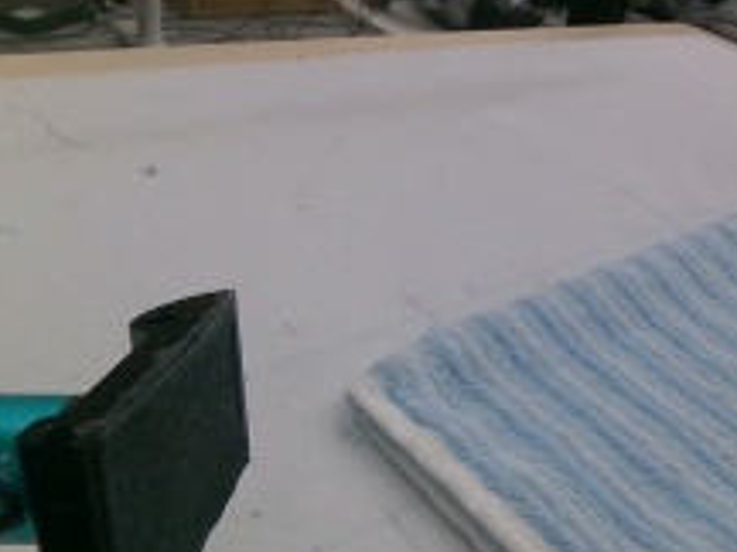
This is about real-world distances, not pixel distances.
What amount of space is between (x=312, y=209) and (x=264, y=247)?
0.104 feet

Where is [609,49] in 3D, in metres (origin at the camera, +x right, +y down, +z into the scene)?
(0.174, -0.164, 0.525)

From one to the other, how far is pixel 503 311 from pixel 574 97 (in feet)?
0.79

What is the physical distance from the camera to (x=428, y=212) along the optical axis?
0.29 metres

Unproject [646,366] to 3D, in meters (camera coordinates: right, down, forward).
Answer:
(0.090, 0.029, 0.232)

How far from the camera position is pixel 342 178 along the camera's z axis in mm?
306

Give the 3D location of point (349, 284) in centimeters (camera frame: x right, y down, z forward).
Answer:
(-0.6, 0.3, 24.8)

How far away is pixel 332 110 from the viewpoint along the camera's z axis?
36.2 cm

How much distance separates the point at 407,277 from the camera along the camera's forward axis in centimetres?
25.5

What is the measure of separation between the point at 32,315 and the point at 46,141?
0.344 ft

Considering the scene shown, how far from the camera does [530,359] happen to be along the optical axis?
22.6cm

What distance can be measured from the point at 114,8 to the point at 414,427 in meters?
2.25

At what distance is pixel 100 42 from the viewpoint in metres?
2.00

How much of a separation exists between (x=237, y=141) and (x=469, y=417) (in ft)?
0.56

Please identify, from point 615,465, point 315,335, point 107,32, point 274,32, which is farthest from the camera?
point 274,32

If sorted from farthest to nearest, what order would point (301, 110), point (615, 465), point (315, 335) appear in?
point (301, 110)
point (315, 335)
point (615, 465)

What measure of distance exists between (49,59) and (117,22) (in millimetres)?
1926

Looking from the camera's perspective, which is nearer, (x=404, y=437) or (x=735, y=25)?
(x=404, y=437)

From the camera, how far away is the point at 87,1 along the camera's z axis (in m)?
2.11

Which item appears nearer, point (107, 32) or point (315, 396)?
point (315, 396)

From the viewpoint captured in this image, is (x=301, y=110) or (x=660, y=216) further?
(x=301, y=110)

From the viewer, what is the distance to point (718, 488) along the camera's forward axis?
0.629 feet

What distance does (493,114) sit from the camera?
1.277 ft
